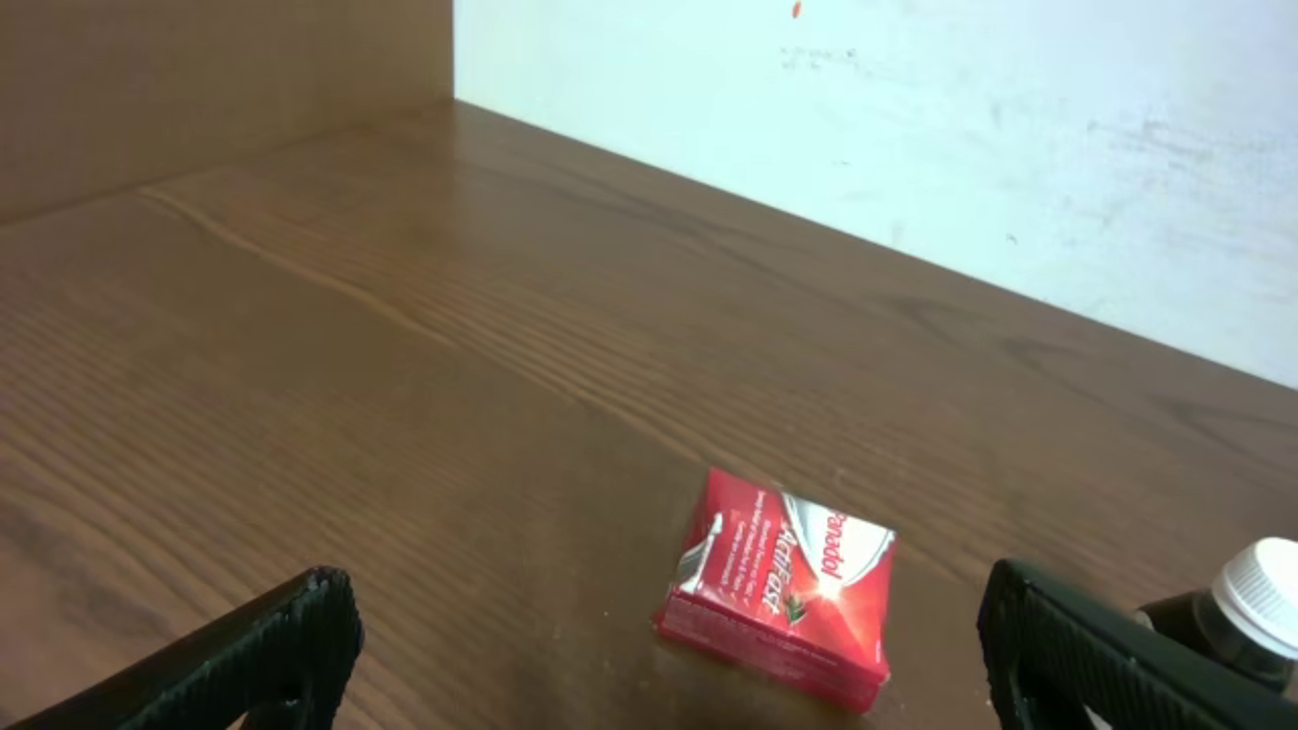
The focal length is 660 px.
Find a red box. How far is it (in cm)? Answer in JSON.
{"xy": [781, 585], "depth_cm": 25.0}
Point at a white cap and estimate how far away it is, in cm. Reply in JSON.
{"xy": [1240, 613], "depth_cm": 19.2}
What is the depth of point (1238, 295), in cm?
48.6
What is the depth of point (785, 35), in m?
0.536
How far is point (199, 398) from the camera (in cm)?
32.4
